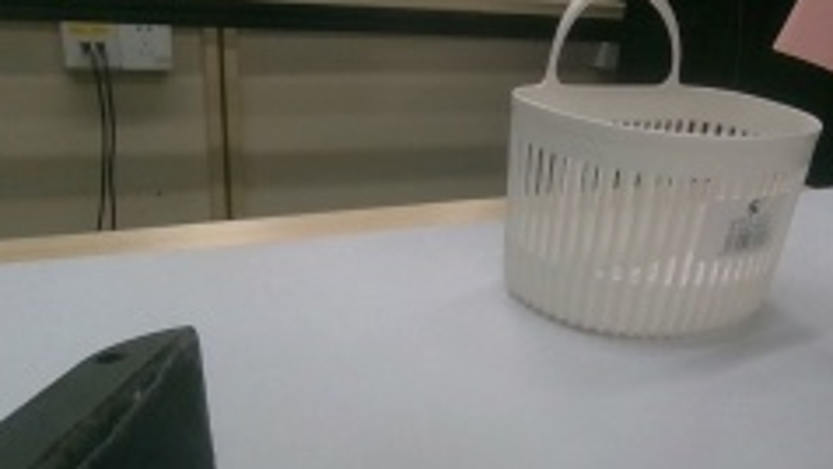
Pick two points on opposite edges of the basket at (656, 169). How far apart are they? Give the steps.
True span ≈ 13.8 cm
Edge pixels: (511, 121), (790, 214)
Span in pixels = √((790 − 511)² + (214 − 121)²) = 294 px
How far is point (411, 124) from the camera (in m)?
1.642
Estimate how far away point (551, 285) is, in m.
0.364
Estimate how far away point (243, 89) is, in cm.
144.5
